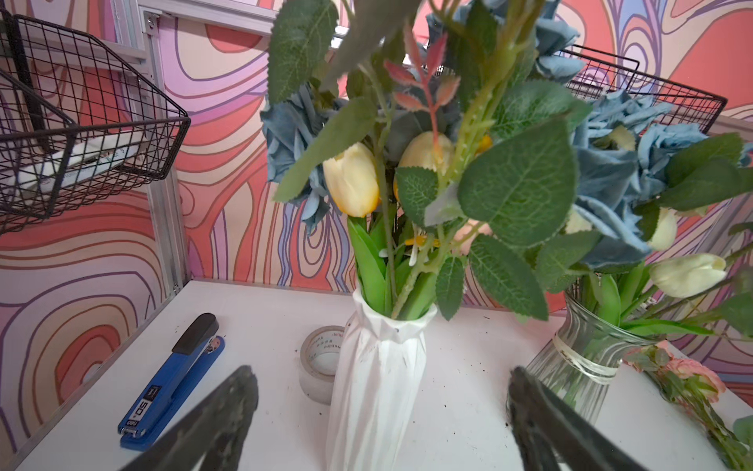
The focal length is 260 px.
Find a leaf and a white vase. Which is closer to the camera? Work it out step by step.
Leaf: pixel (307, 18), depth ~ 11.6 cm
White vase: pixel (382, 349), depth ~ 20.2 cm
Depths: 11.6 < 20.2
Closer: leaf
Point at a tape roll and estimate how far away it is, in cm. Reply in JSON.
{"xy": [320, 349], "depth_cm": 43.1}
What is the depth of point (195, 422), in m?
0.068
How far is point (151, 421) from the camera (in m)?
0.298
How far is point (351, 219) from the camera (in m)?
0.168
